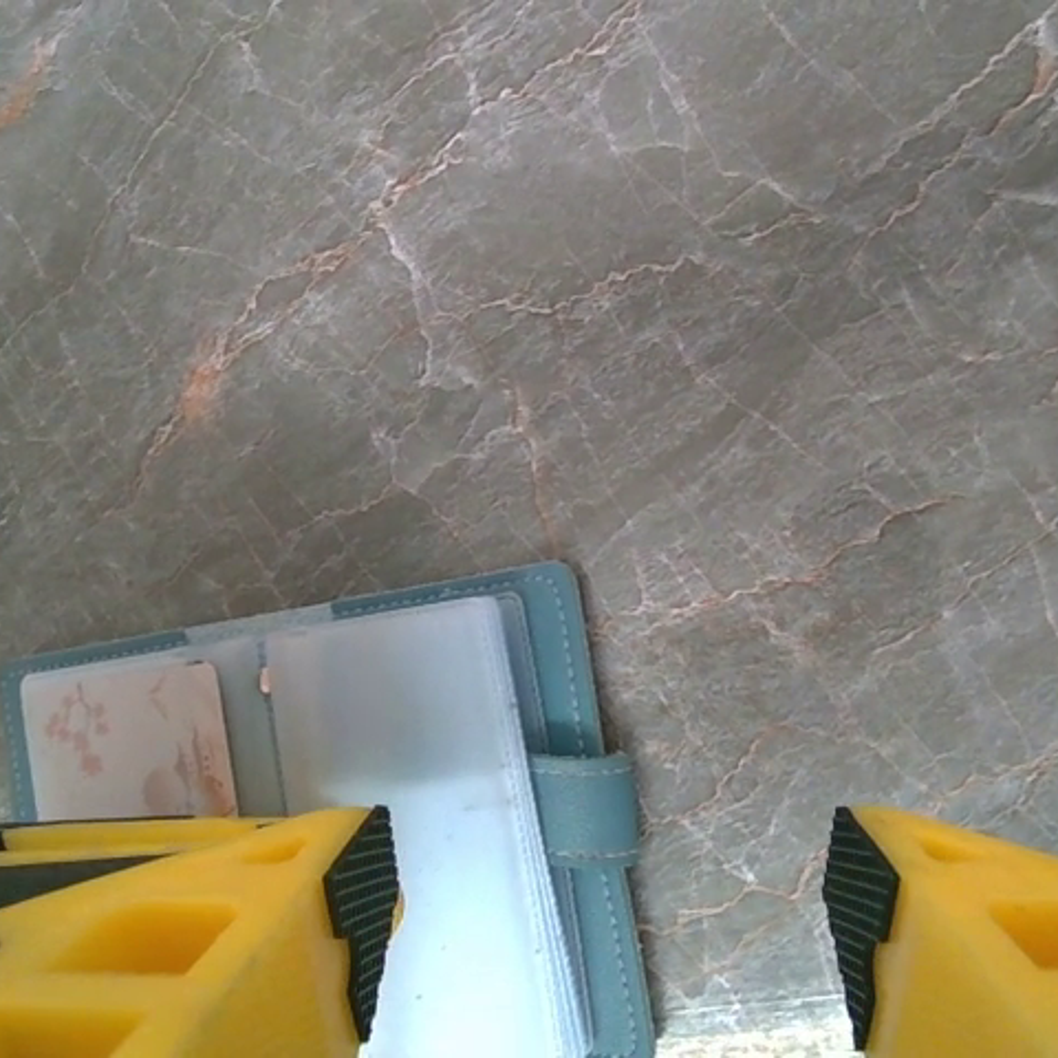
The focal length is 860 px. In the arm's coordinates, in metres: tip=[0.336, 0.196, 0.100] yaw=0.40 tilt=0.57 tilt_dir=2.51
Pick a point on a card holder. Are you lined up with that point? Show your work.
Card holder: pixel (565, 662)
Spot straight below the gripper: (739, 706)
Error right in the image: about -0.035 m
Error up in the image: about 0.008 m
Image right, in the arm's axes = (cos(yaw), sin(yaw)) = (cos(0.40), sin(0.40)) = (0.921, 0.389)
Image up, in the arm's axes = (-sin(yaw), cos(yaw)) = (-0.389, 0.921)
Move = error right * image right + error up * image up = -0.035 * (0.921, 0.389) + 0.008 * (-0.389, 0.921) = (-0.035, -0.006) m
Goal = tip + move = (0.336, 0.196) + (-0.035, -0.006) = (0.301, 0.190) m
Distance to move = sqrt((-0.035)^2 + (-0.006)^2) = 0.036 m
Lined up (within 0.02 m)? 0.036 >= 0.02, so no
